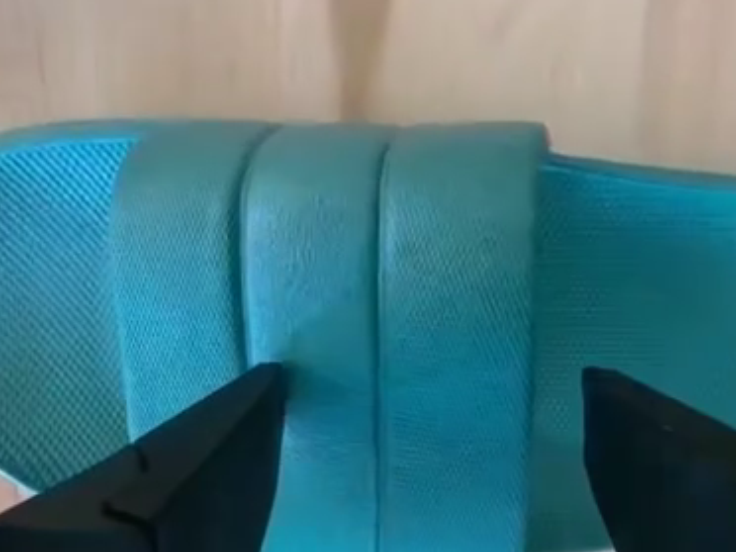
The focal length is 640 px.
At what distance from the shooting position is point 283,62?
16.0 cm

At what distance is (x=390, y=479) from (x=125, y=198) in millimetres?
68

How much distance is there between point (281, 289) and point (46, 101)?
94 millimetres

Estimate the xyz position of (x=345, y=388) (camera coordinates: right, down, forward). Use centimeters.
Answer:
(-0.4, 1.9, 11.1)

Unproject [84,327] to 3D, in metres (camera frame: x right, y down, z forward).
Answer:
(-0.056, 0.010, 0.128)

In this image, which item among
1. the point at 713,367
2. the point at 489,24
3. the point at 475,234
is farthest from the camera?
the point at 489,24

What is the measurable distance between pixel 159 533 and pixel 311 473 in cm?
5.9

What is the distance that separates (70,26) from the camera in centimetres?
15.7

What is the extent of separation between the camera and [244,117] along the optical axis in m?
0.16

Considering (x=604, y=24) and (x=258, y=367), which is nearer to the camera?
(x=258, y=367)

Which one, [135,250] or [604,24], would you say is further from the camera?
[604,24]

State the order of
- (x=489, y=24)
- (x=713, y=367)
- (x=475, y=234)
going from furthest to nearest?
(x=489, y=24) → (x=713, y=367) → (x=475, y=234)

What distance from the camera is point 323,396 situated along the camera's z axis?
0.366 ft

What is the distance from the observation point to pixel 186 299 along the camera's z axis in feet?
0.37

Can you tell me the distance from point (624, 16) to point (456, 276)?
9.8cm

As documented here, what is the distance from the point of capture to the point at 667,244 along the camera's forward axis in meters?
0.12

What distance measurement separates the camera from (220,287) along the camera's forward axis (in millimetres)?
111

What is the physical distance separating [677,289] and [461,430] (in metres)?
0.05

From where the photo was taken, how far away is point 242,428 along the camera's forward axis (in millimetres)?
81

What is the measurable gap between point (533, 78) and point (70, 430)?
0.13 metres

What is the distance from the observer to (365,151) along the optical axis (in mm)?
109

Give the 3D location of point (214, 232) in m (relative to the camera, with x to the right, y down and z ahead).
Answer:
(-0.026, -0.007, 0.110)

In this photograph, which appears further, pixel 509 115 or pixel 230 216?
pixel 509 115
